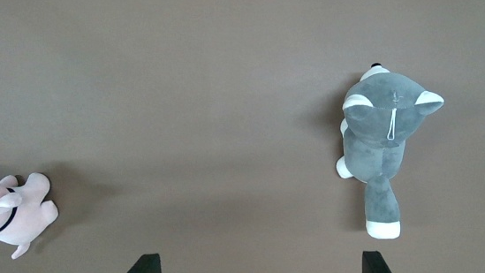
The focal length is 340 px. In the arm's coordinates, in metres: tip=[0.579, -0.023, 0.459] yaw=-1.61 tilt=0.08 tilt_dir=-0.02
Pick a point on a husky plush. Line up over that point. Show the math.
Husky plush: at (385, 108)
Spot straight below the gripper: (277, 157)
Error right in the image ~ 0.151 m
Error up in the image ~ 0.081 m
Image right, in the arm's axes = (cos(yaw), sin(yaw)) = (cos(-1.61), sin(-1.61)) = (-0.039, -0.999)
Image up, in the arm's axes = (-sin(yaw), cos(yaw)) = (0.999, -0.039)
Move = error right * image right + error up * image up = 0.151 * (-0.039, -0.999) + 0.081 * (0.999, -0.039) = (0.075, -0.154) m
New position = tip + move = (0.579, -0.023) + (0.075, -0.154) = (0.654, -0.177) m
Distance to move = sqrt(0.075**2 + (-0.154)**2) = 0.171 m
Already lined up (within 0.02 m)? 0.171 >= 0.02, so no
